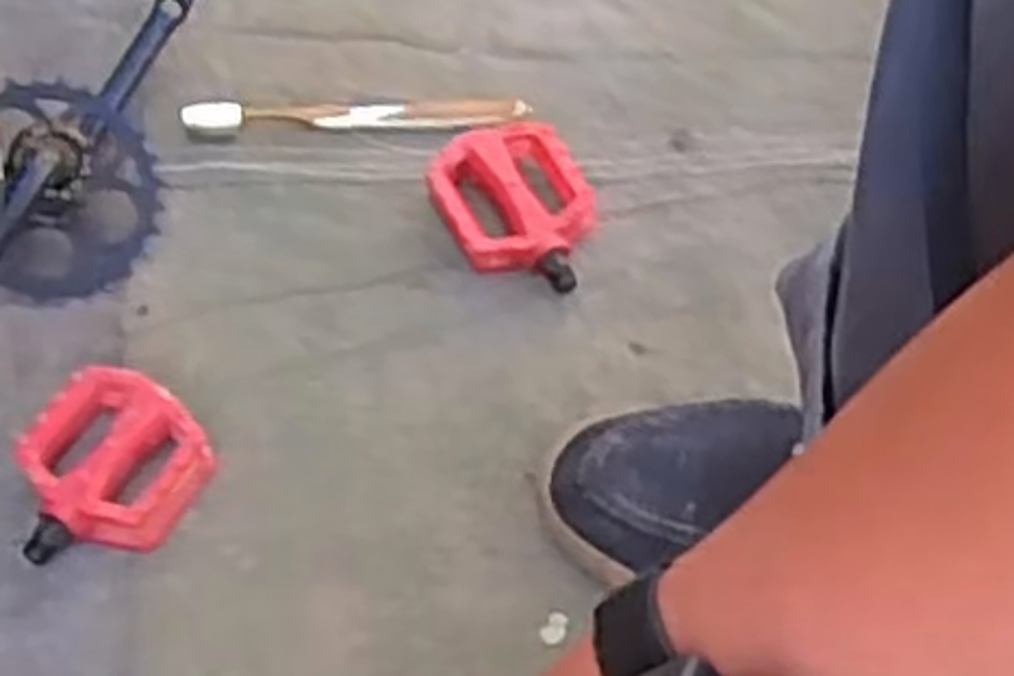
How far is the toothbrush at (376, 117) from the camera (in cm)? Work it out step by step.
Edges: (181, 121), (530, 116)
Physical size parallel to the image plane: about 18.5 cm
Size in the image = sqrt((530 - 181)^2 + (121 - 116)^2) = 349 px
Focal length: about 1490 px
Depth = focal length * physical size / size in the image = 1490 * 18.5 / 349 = 79.0 cm
